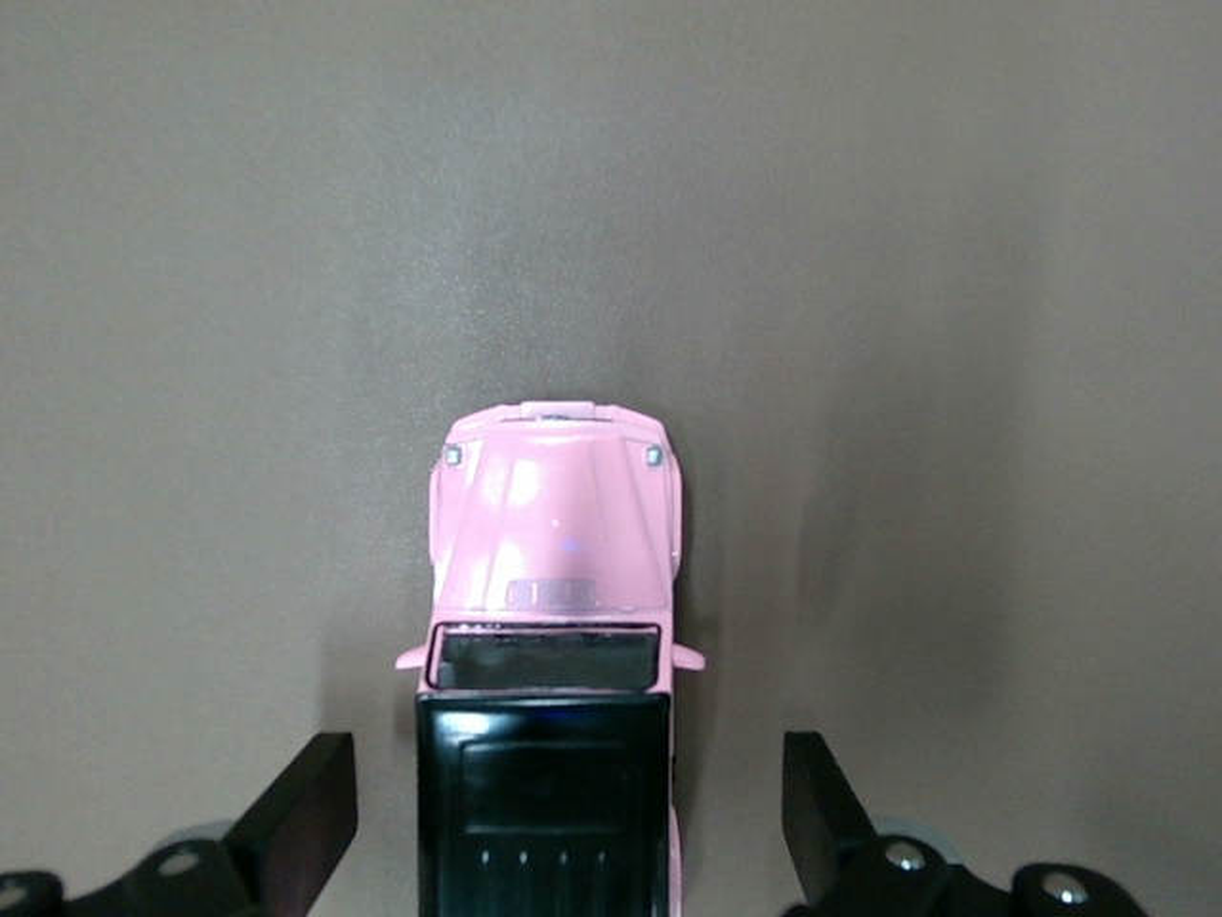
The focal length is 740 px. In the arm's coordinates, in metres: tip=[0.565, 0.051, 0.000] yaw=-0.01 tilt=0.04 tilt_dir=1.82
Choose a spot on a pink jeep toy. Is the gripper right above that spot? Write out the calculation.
Pink jeep toy: at (548, 660)
Where the gripper would land: (570, 746)
Error right in the image ≈ -0.001 m
Error up in the image ≈ 0.029 m
Image right, in the arm's axes = (cos(yaw), sin(yaw)) = (cos(-0.01), sin(-0.01)) = (1.000, -0.010)
Image up, in the arm's axes = (-sin(yaw), cos(yaw)) = (0.010, 1.000)
Move = error right · image right + error up · image up = -0.001 · (1.000, -0.010) + 0.029 · (0.010, 1.000) = (-0.001, 0.029) m
New position = tip + move = (0.565, 0.051) + (-0.001, 0.029) = (0.564, 0.080) m
Length of the move = √((-0.001)² + 0.029²) = 0.029 m
Lined up (within 0.02 m)? 0.029 ≥ 0.02, so no
